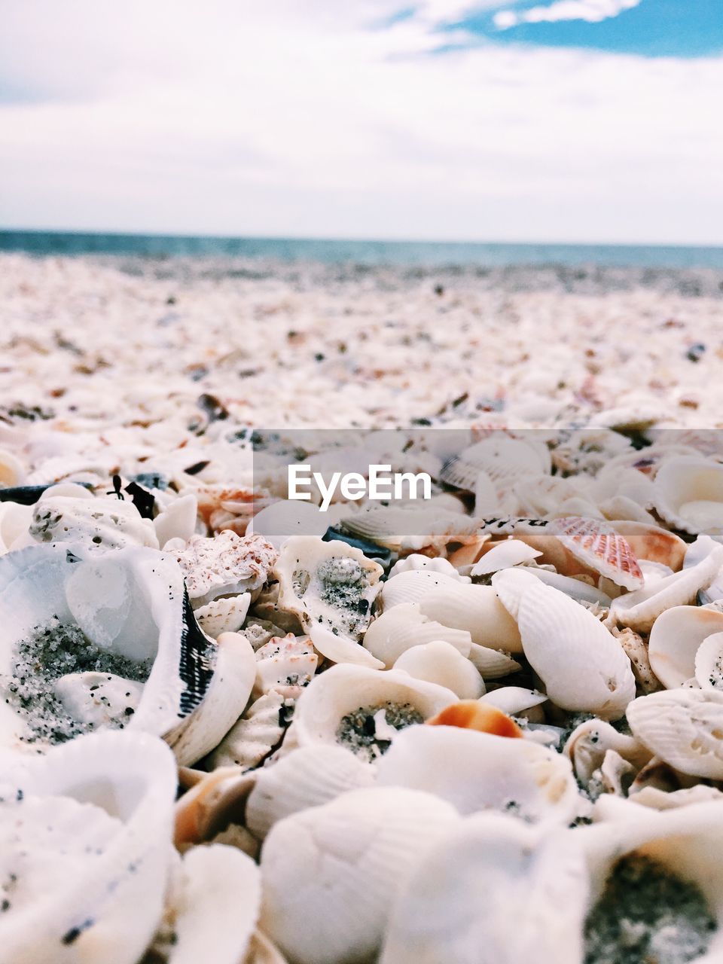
- true length of the pink shell seen at column 599, row 548: 29 mm.
- the ridged shell seen at column 568, row 647 long side: 42 mm.
- nearest to cam (the ridged shell seen at column 568, row 647|the seashell seen at column 483, row 772): The seashell.
